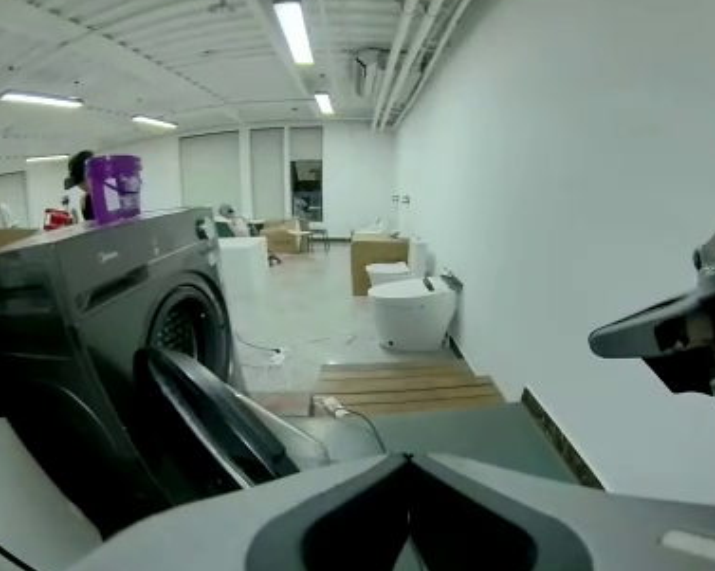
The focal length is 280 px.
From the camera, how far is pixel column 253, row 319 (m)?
I'd estimate 2.67 m.

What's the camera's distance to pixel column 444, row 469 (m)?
It's roughly 0.08 m from the lens.

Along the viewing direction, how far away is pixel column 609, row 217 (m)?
Maybe 0.69 m.

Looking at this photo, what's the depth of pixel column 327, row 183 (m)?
The camera is 4.97 m from pixel column 327, row 183.

